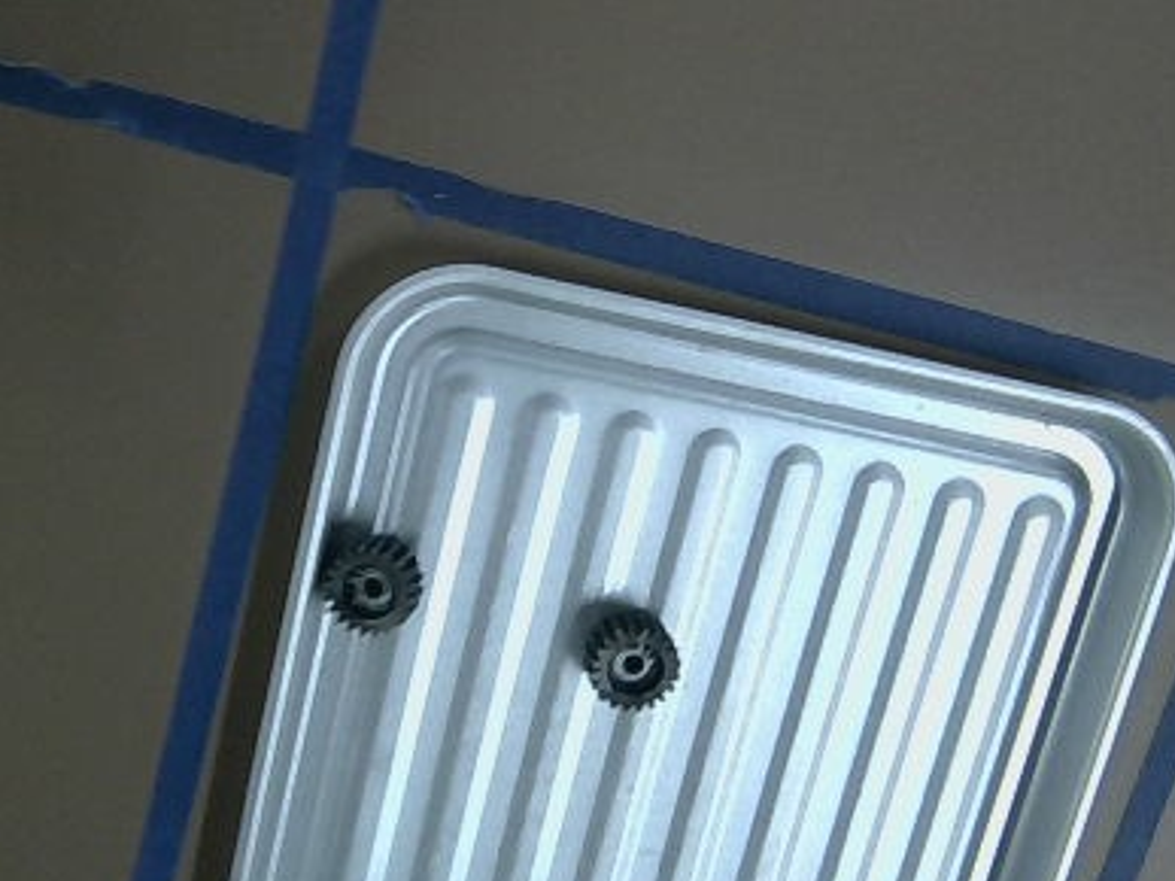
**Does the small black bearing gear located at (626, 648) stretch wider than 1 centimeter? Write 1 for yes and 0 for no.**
1

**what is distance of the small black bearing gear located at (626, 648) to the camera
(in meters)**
0.326 meters

